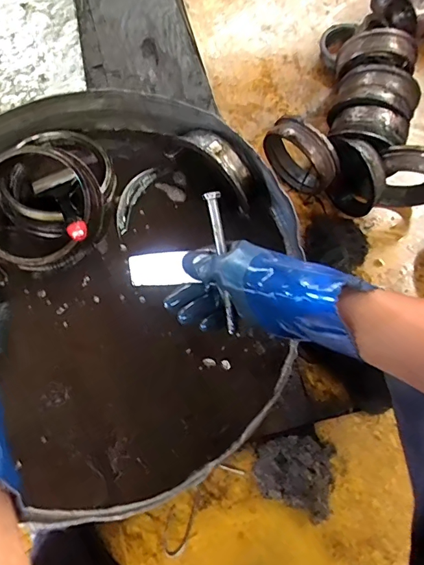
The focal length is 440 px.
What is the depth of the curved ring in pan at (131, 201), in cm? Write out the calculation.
Edge pixels: (155, 168), (118, 234)
Real size ≈ 11.9 cm
Size in the image = √((155 - 118)² + (234 - 168)²) = 76 px
Distance from the camera = focal length · real size / size in the image = 440 · 11.9 / 76 = 68.9 cm
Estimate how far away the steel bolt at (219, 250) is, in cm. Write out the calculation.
Edge pixels: (211, 191), (230, 334)
Real size ≈ 15.3 cm
Size in the image = √((230 - 211)² + (334 - 191)²) = 144 px
Distance from the camera = focal length · real size / size in the image = 440 · 15.3 / 144 = 46.8 cm
